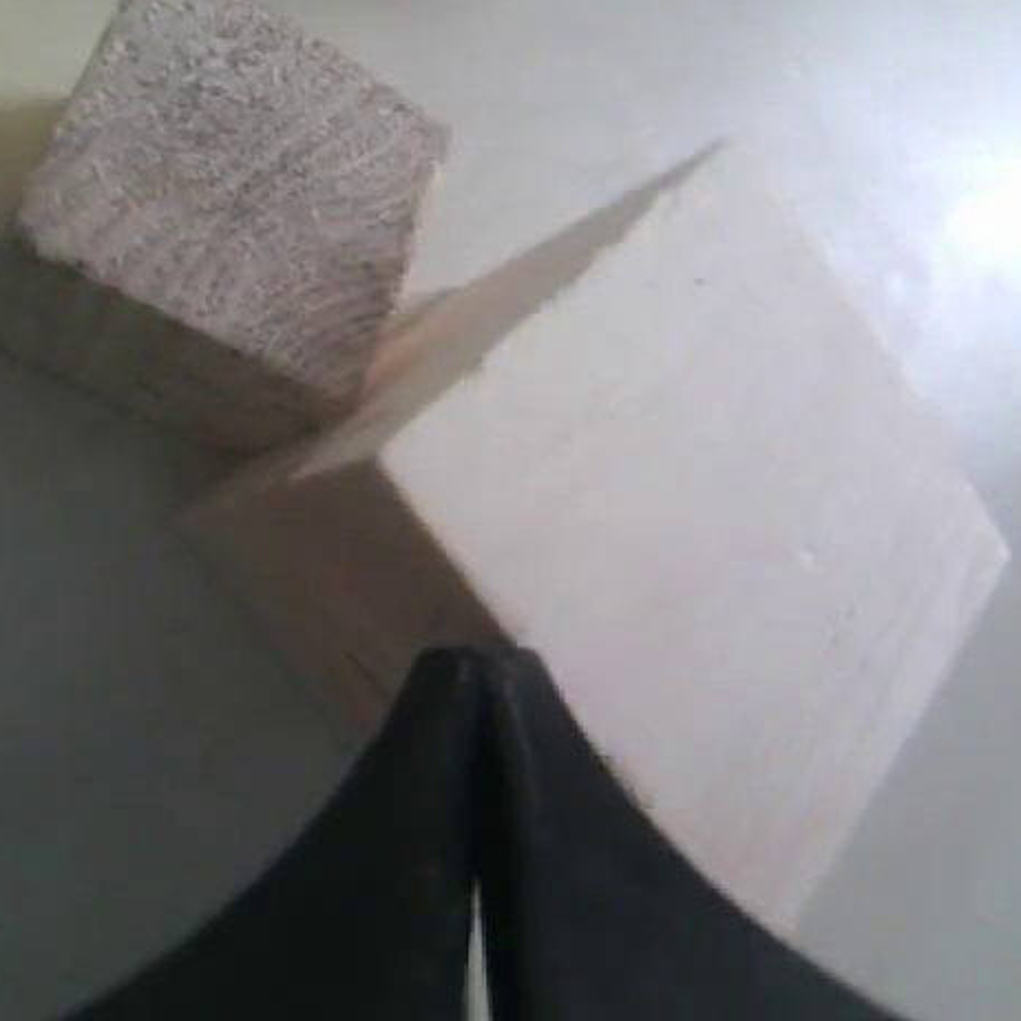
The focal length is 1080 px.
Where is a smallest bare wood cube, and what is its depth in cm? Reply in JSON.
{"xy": [200, 264], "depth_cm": 13.8}
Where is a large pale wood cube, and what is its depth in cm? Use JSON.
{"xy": [650, 467], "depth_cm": 13.5}
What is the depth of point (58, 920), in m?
0.164
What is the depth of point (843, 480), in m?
0.153
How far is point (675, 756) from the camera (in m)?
0.131
